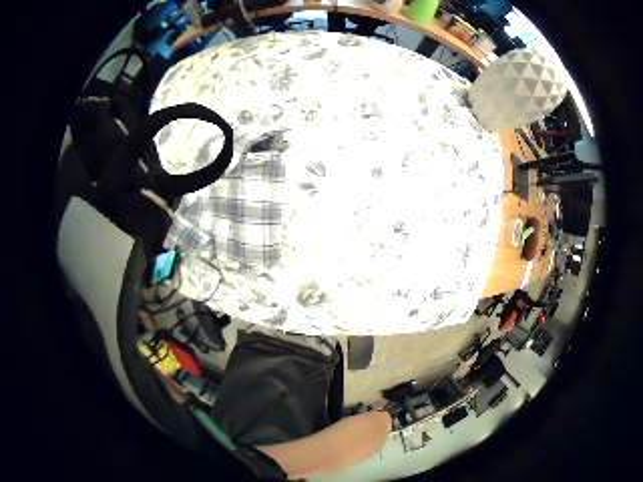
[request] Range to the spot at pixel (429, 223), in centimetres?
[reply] 27
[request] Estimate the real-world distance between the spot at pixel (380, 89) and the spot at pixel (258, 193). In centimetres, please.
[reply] 32
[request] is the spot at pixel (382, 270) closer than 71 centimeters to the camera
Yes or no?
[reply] yes
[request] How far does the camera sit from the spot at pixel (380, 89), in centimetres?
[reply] 24
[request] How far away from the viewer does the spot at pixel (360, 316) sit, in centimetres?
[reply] 30
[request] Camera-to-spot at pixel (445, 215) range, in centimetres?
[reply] 27
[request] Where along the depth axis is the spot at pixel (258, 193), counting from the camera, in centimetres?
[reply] 27
